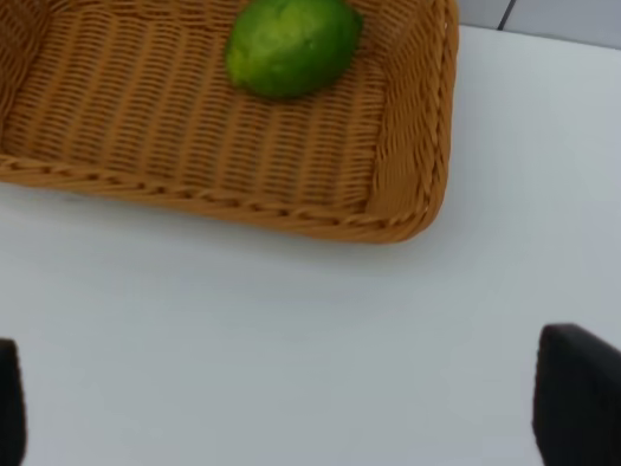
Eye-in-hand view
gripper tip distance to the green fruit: 0.341 meters
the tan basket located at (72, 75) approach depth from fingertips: 0.381 meters
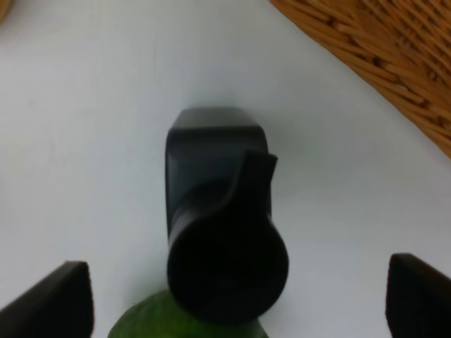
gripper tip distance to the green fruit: 0.120 meters
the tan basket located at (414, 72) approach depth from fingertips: 0.109 meters
